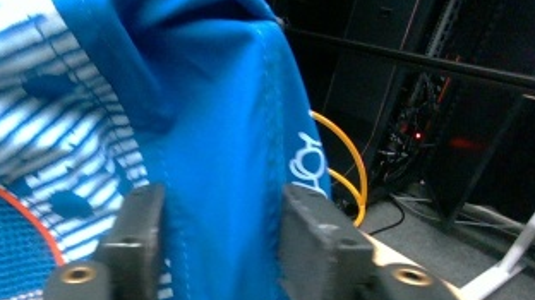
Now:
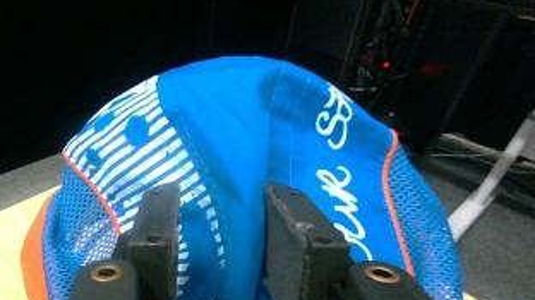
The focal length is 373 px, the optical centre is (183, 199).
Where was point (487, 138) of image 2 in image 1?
[518, 212]
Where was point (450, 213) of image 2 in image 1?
[474, 276]
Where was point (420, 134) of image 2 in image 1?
[448, 202]
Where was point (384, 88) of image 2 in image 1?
[415, 155]
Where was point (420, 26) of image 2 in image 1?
[451, 104]
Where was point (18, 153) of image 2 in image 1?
hidden
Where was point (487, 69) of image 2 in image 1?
[516, 148]
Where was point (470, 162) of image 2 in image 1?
[496, 232]
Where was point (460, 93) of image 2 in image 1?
[484, 163]
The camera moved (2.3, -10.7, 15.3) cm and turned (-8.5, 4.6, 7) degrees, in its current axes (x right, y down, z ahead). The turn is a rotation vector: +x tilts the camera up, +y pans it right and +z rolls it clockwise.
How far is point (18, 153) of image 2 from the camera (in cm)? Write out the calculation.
Match in image 1: hidden, so can't triangulate
Depth ≈ 128.1 cm
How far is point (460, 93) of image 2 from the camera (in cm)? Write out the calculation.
Match in image 1: (484, 163)
Lens distortion: small
Corrected for the turn = (484, 163) rotated by (8.5, -4.6, -7) degrees = (436, 76)
Shift in x = 436 - 460 = -24 px
Pixels from centre = 436 - 183 = 253 px
Depth = (focal length · move right - pixels from centre · move ahead) / shift = (373 · 2.3 - 253 · 15.3) / (-24) = (857.9 - 3870.9) / (-24) = -3013 / (-24) = 125.5 cm
